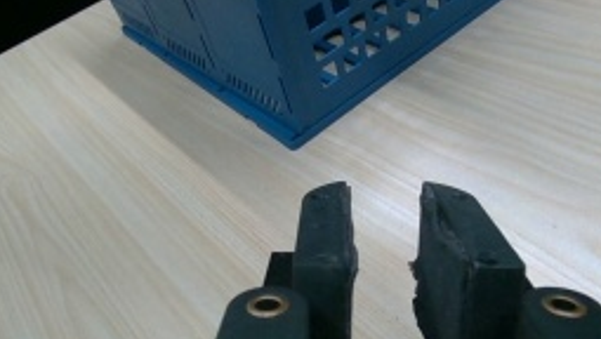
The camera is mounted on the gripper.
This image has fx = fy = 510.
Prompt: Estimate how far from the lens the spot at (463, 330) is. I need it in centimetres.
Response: 7.2 centimetres.

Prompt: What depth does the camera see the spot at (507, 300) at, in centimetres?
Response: 7.1 centimetres.

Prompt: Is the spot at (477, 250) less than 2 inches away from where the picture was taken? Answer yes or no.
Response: No.

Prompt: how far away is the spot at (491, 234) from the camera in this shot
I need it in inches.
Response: 3.1 inches.

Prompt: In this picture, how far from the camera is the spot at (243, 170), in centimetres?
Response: 29.4 centimetres.

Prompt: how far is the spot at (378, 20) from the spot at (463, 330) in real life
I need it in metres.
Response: 0.251 metres.

